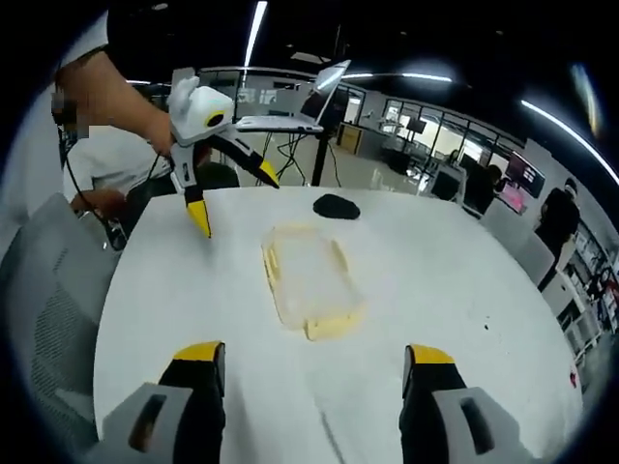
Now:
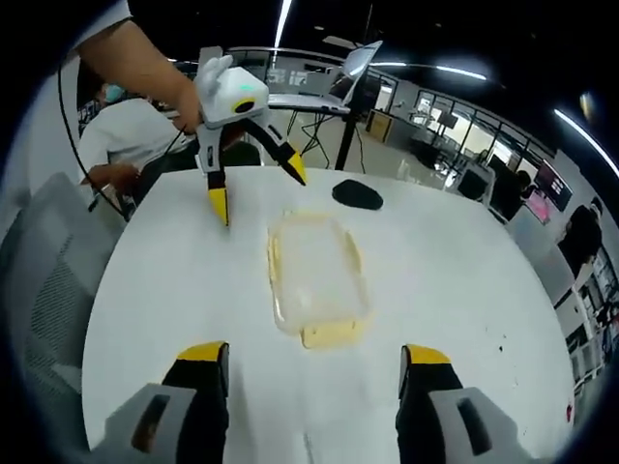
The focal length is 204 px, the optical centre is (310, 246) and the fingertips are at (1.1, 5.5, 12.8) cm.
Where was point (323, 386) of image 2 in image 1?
[329, 371]
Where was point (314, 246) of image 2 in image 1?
[304, 255]
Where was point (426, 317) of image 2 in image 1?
[414, 307]
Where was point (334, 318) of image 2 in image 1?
[331, 313]
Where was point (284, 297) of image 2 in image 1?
[285, 298]
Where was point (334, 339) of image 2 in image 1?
[333, 331]
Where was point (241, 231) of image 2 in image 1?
[233, 246]
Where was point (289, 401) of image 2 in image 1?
[297, 390]
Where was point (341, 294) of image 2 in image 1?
[334, 292]
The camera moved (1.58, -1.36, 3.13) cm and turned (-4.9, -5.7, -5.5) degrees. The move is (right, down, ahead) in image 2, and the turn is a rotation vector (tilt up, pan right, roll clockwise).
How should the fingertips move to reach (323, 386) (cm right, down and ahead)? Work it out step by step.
Same point in image 1: (329, 371)
Lens distortion: too large to triangulate
Estimated depth ≈ 15.9 cm
Right of the camera ≈ 1.2 cm
Down from the camera ≈ 13.1 cm
From the fingertips = (right, down, depth) - fingertips = (1.2, 13.1, 15.9) - (1.1, 5.5, 12.8) = (0.1, 7.6, 3.1) cm
Would the fingertips close on that exact spot? no
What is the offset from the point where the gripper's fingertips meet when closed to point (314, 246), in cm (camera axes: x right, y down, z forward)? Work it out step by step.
Same point in image 1: (304, 255)
Lens distortion: small
Corrected for the turn = (304, 255) rotated by (4.9, 5.7, 5.5) degrees = (324, 238)
Shift in x = 324 - 314 = 10 px
Pixels from centre = 324 - 310 = 14 px
Depth = (focal length · move right - pixels from centre · move ahead) / shift = (204 · 1.58 - 14 · 3.13) / 10 = (322.32 - 43.82) / 10 = 278.5 / 10 = 27.9 cm
Right of the camera = (x - centre x) · depth / focal length = (314 - 310) · 27.9 / 204 = 0.5 cm
Down from the camera = (y - centre y) · depth / focal length = (246 - 246) · 27.9 / 204 = 0.0 cm
From the fingertips = (right, down, depth) - fingertips = (0.5, 0.0, 27.9) - (1.1, 5.5, 12.8) = (-0.6, -5.5, 15.1) cm
Would the fingertips close on that exact spot? no
